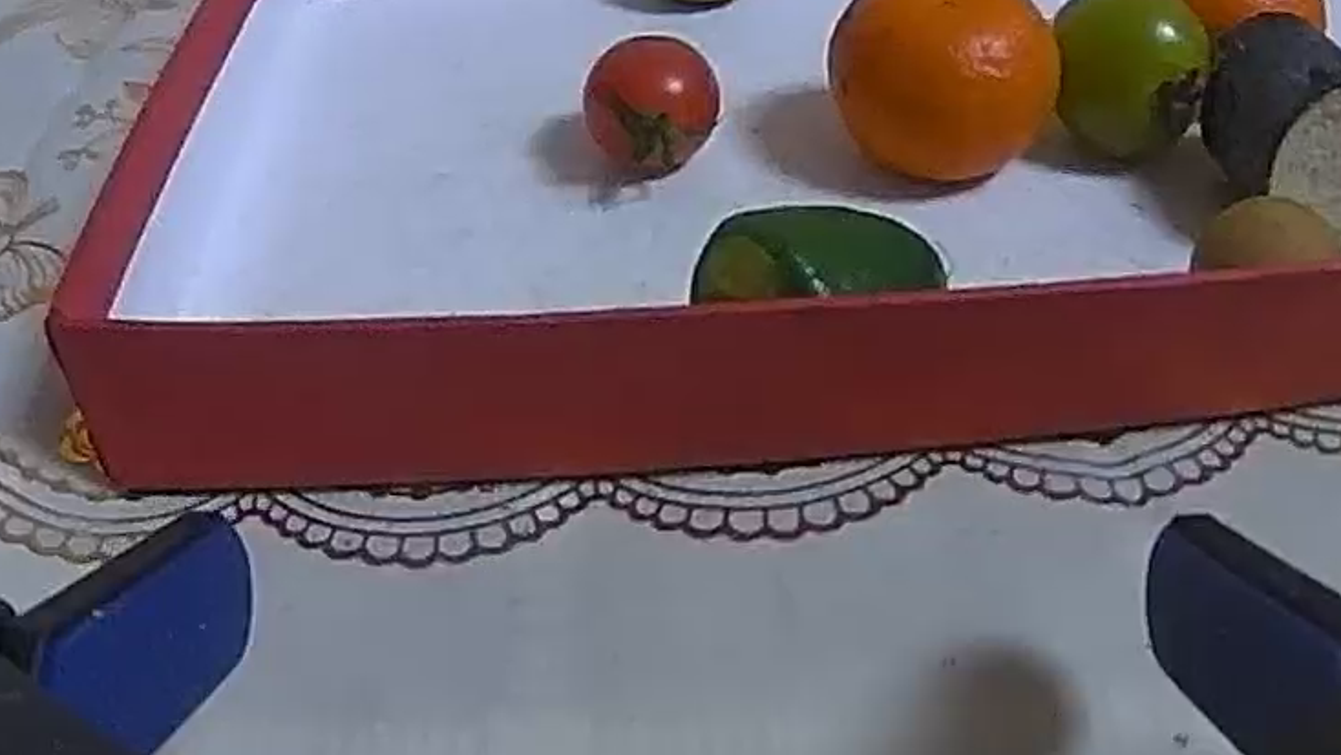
Looking at the image, the red tomato at (651, 103) is positioned relative to the green pepper in this vertical direction: up.
The way the red tray at (923, 361) must go, vertically in the frame, to land at the red tomato at (651, 103) is up.
The horizontal direction the red tomato at (651, 103) must move in the image to reach the red tray at (923, 361) is right.
